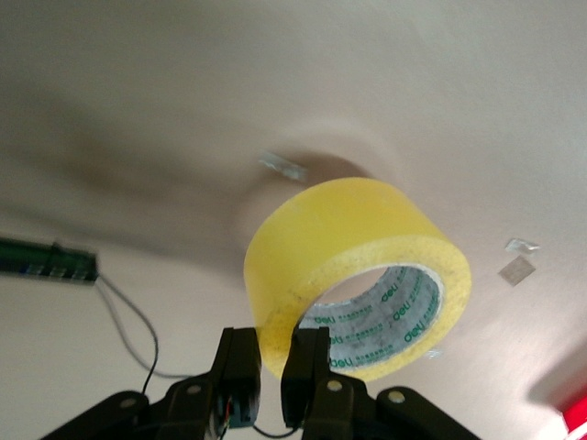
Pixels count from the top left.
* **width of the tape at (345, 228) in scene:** 4 in.
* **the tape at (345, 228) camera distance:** 5 in.
